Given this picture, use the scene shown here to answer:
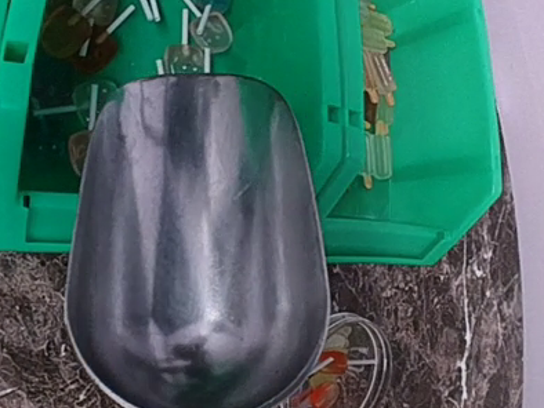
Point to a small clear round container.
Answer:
[338, 379]

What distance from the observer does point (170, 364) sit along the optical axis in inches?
3.30

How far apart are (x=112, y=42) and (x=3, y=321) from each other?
0.154 meters

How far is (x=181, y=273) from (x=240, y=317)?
14 mm

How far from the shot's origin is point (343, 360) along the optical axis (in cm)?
33.6

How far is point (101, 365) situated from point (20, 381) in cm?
18.0

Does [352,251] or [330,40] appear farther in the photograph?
[352,251]

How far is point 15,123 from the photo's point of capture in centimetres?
11.9

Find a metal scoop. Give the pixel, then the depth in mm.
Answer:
(195, 248), 87 mm

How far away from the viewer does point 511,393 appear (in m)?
0.552

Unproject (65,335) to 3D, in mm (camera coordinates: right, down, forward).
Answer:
(-111, 73, 234)

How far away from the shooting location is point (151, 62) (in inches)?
8.46

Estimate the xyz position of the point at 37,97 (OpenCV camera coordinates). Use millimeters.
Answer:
(-98, -46, 179)

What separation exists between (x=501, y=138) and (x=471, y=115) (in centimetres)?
31.9

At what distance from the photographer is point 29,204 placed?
0.473 ft

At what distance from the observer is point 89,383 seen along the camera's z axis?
24.1 cm

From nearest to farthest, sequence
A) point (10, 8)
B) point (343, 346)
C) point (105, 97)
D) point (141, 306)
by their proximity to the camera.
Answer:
point (141, 306) → point (10, 8) → point (105, 97) → point (343, 346)

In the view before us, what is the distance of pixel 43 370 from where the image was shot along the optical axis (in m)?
0.225

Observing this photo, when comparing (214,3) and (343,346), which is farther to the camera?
(343,346)
